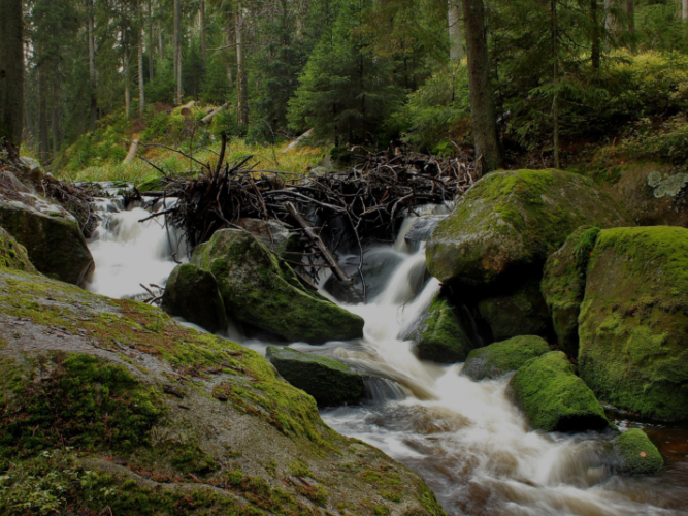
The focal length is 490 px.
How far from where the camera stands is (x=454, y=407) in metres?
5.19

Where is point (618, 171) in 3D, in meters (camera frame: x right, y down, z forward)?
(5.39, -1.69, 9.68)

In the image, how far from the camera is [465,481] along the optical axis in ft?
12.5

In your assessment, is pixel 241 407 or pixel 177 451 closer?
pixel 177 451

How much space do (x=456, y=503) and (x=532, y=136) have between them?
1008 cm

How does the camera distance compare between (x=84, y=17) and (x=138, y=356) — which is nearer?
(x=138, y=356)

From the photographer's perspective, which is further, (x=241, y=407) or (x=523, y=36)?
(x=523, y=36)

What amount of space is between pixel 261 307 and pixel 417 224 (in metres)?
4.11

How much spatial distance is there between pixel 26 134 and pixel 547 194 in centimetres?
1678

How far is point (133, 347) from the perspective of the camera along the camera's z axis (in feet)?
8.26

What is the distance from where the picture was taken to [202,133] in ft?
95.6

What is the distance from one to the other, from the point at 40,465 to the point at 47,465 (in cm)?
2

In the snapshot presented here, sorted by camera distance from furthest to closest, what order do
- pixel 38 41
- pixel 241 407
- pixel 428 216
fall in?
pixel 38 41 > pixel 428 216 > pixel 241 407

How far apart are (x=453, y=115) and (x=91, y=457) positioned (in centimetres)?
1177

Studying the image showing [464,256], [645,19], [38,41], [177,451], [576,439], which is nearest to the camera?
[177,451]

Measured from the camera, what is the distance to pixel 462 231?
263 inches

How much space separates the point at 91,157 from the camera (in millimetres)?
33229

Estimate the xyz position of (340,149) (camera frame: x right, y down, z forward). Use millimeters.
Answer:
(-105, -3387, 15120)

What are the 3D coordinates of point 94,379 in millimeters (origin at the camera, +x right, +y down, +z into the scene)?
(-1070, 519, 2054)

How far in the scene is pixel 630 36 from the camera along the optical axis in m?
10.2

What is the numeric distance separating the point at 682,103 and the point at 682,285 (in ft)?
23.8

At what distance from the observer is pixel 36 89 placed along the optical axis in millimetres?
41780

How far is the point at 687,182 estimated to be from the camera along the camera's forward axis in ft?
28.2
